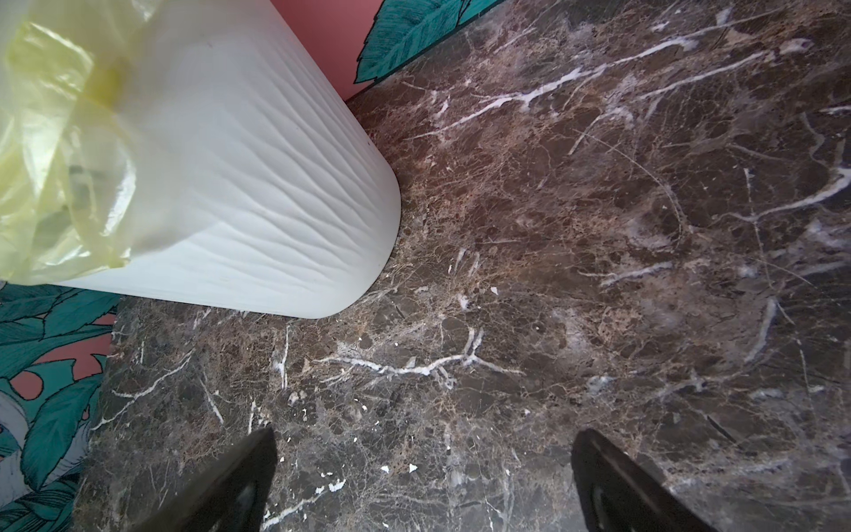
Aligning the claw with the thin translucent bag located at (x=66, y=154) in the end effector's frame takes 5.3 in left and 3.0 in up.
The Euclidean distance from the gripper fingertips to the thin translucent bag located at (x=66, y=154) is 6.5 in.
